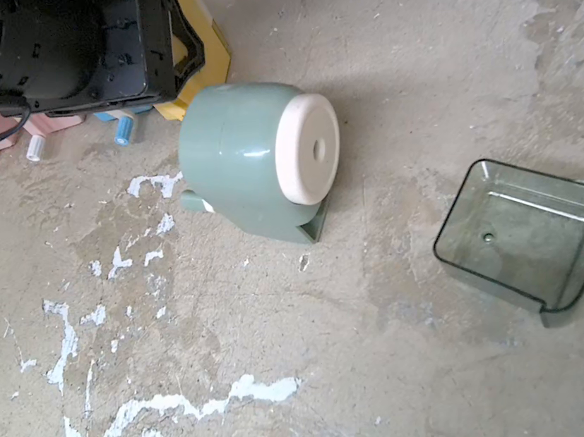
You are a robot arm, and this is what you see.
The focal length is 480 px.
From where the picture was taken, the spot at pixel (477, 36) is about 28 centimeters away.
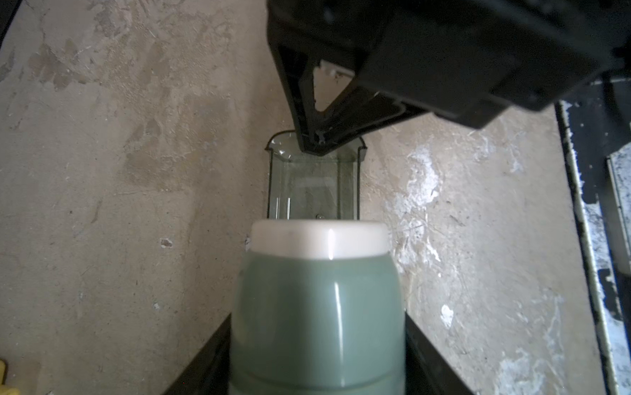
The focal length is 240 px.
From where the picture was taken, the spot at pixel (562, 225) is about 13 centimeters away.
